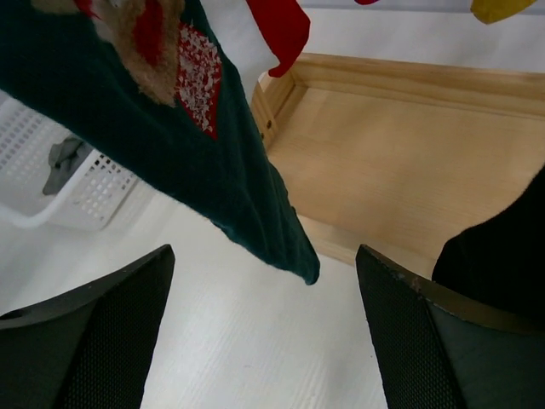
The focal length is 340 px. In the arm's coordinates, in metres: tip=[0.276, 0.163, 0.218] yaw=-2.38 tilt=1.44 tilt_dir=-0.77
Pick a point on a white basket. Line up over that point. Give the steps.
White basket: pixel (86, 204)
Going straight down, the gripper lands at: (331, 338)
Error right in the picture ≈ -0.278 m
Error up in the picture ≈ 0.162 m
Picture right, in the arm's axes = (cos(yaw), sin(yaw)) = (cos(-2.38), sin(-2.38)) = (-0.724, -0.690)
Picture up, in the arm's axes = (-sin(yaw), cos(yaw)) = (0.690, -0.724)
Move = error right × picture right + error up × picture up = -0.278 × (-0.724, -0.690) + 0.162 × (0.690, -0.724) = (0.313, 0.075) m
Goal = tip + move = (0.276, 0.163) + (0.313, 0.075) = (0.589, 0.238) m
Distance to move = √(0.313² + 0.075²) = 0.322 m
Lined up already (within 0.02 m)? 0.322 ≥ 0.02, so no
